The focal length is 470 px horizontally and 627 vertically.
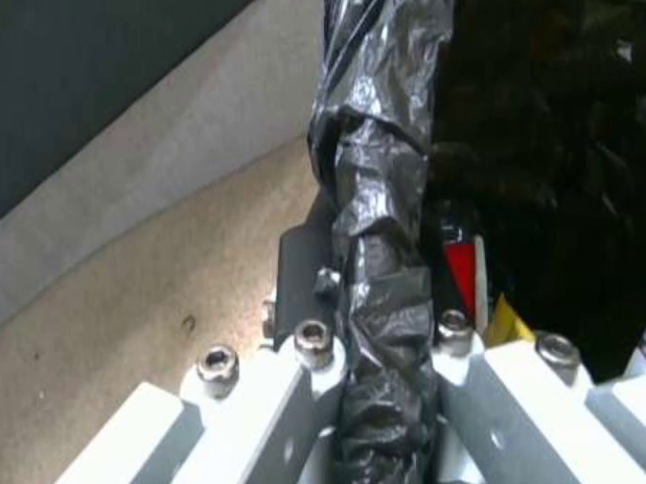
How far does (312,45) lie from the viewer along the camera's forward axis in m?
0.511

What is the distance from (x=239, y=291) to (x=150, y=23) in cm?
24.6

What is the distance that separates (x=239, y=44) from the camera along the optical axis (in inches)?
18.68

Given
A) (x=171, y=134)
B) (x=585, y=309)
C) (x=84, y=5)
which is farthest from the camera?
(x=171, y=134)

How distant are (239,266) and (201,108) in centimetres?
14.3

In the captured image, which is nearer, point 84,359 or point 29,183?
point 29,183

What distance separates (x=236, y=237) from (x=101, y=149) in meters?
0.170

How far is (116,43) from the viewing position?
0.364 m

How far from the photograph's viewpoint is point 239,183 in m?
0.600

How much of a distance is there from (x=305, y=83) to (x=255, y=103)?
60 mm

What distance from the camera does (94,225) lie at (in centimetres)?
57.1

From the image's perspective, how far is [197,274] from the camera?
1.845ft

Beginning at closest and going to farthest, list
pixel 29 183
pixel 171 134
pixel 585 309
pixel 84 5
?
pixel 585 309 < pixel 84 5 < pixel 29 183 < pixel 171 134

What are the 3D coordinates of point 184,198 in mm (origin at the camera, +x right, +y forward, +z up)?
(-181, 601, 43)

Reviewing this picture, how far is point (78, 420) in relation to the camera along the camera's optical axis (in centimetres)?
54.0

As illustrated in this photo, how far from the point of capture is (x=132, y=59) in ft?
1.256

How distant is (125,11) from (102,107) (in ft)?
0.243

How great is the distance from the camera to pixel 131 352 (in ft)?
1.800

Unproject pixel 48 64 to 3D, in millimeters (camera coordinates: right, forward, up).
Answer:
(-212, 345, 103)

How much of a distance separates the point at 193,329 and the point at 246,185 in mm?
152

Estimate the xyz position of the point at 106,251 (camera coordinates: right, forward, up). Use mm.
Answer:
(-294, 620, -9)

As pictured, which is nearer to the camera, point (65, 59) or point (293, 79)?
point (65, 59)

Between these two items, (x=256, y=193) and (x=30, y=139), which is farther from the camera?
(x=256, y=193)
